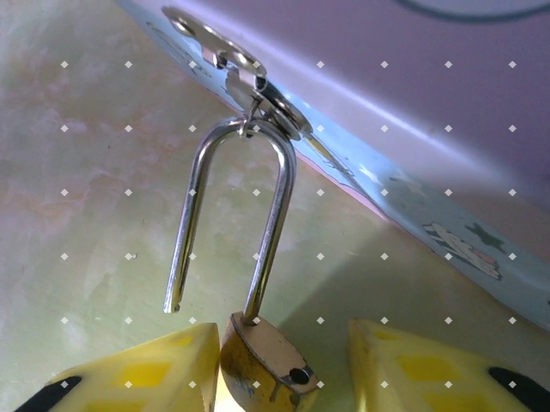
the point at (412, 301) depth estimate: 9.4 cm
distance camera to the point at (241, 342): 8.5 cm
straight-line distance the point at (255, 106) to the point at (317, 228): 4.9 cm
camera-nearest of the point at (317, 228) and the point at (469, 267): The point at (469, 267)
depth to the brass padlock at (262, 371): 7.9 cm
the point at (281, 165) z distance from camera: 8.1 cm
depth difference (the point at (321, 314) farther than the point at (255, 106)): 2.8 cm
